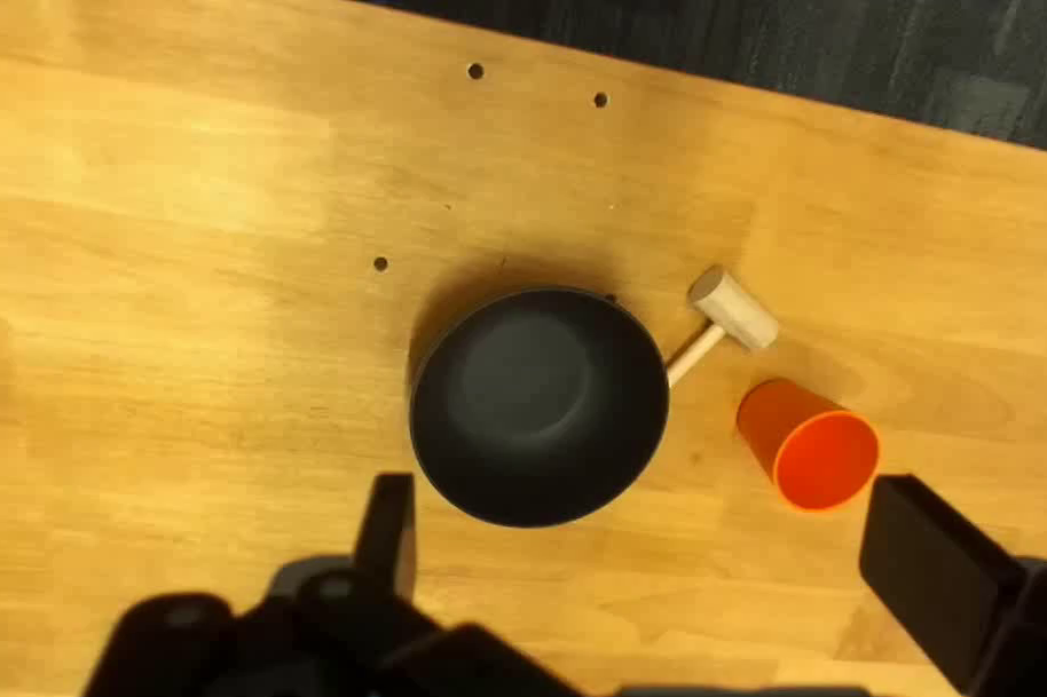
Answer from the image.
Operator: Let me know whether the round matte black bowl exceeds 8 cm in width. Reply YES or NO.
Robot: YES.
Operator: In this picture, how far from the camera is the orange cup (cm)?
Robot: In camera coordinates, the orange cup has a depth of 61.5 cm.
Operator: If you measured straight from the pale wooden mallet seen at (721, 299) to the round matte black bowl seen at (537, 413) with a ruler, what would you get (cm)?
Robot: The segment joining the pale wooden mallet seen at (721, 299) and the round matte black bowl seen at (537, 413) has a length of 15.0 cm.
